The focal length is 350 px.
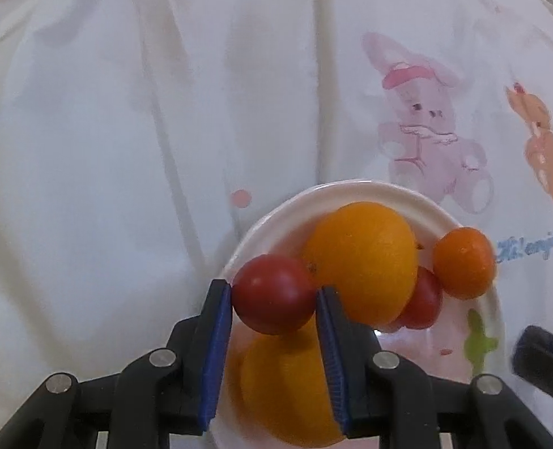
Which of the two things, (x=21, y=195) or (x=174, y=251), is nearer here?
(x=21, y=195)

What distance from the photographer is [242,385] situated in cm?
13.8

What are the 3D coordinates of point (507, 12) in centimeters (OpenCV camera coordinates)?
(32.9, -29.2, 34.3)

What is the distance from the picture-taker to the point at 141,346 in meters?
0.139

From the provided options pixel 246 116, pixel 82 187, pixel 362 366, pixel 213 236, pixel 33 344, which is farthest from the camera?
pixel 246 116

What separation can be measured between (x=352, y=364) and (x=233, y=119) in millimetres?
149

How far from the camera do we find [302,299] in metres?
0.116

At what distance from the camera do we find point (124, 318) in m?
0.139

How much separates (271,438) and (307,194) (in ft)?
0.420

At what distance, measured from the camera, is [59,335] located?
11.9 cm

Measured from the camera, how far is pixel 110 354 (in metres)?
0.130

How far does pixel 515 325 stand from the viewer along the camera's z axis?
0.728ft

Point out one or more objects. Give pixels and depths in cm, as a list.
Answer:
- smaller orange fruit (464, 263): 17.7 cm
- white plate (489, 312): 20.2 cm
- red round fruit (273, 299): 11.4 cm
- small red fruit (422, 302): 18.5 cm
- cloth (135, 114): 16.5 cm

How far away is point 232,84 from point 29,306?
0.525 feet

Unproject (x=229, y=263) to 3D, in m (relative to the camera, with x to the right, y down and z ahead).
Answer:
(-0.021, 0.018, 0.157)

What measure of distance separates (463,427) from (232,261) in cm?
11.7

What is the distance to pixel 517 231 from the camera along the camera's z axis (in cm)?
24.3

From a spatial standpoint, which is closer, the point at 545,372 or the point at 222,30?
the point at 545,372
